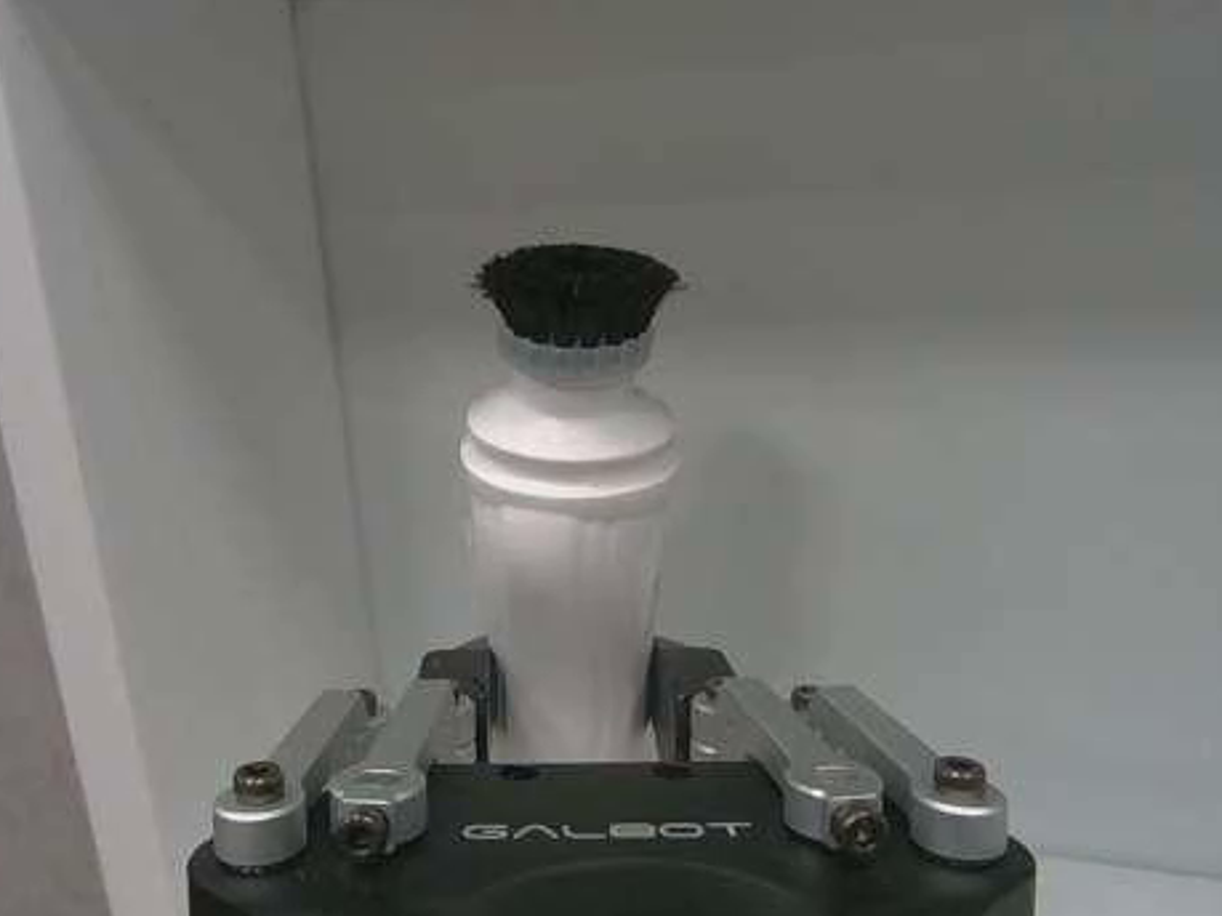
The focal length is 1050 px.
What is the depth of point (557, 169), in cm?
23.3
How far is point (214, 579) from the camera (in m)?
0.210
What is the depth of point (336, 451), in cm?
25.6
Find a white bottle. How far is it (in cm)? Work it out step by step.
Location: (571, 456)
Edge pixels: (472, 545), (658, 545)
Size in pixels = 658 - 472 = 186 px
Physical size ≈ 3.2 cm
Distance from the camera = focal length * physical size / size in pixels = 1050 * 3.2 / 186 = 18.1 cm
